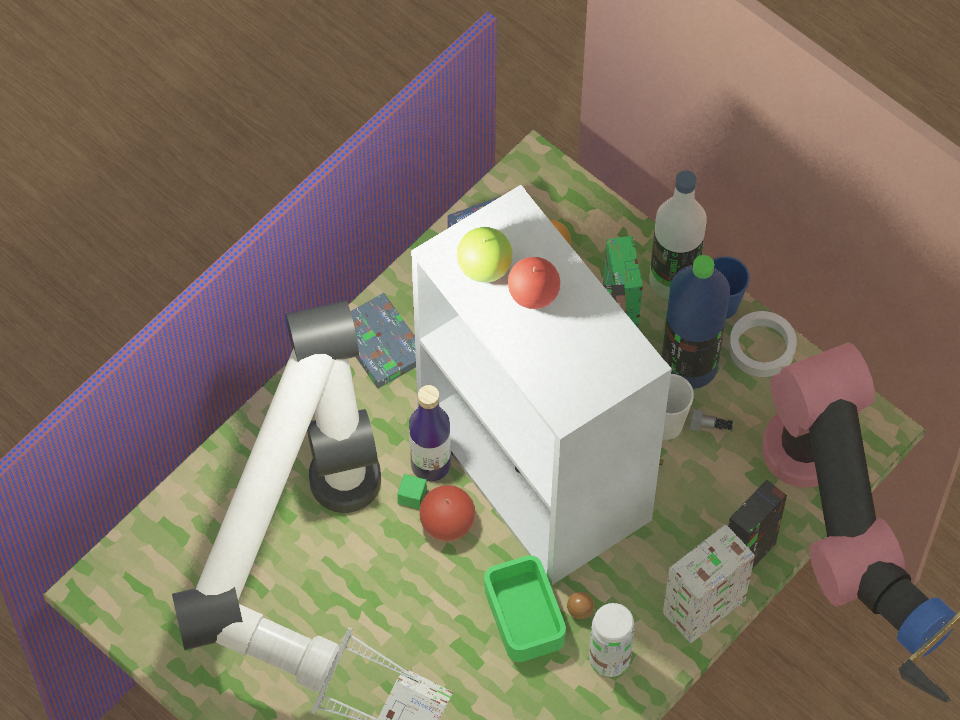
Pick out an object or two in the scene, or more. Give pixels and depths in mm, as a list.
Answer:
- bottle [429, 437]: 4249 mm

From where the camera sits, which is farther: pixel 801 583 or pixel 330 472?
pixel 801 583

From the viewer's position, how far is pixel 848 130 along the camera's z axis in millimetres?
4239

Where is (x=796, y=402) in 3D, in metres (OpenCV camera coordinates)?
(0.451, 0.061, 4.157)

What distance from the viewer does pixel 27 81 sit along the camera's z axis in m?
5.688

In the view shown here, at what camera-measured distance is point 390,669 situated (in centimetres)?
423.8

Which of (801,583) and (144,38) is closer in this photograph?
(801,583)

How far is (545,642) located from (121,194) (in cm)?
172.8

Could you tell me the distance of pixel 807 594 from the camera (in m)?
5.193

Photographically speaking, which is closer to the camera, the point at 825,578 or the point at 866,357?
the point at 825,578

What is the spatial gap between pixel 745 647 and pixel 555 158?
103.1cm

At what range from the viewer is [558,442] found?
3876mm

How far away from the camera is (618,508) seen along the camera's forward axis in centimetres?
421.6

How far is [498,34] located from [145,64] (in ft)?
2.277

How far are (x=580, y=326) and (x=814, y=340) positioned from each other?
3.107 feet

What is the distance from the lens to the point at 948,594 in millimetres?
5193

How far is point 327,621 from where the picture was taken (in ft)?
14.018

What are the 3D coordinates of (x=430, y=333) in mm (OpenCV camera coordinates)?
(-71, -38, 4206)
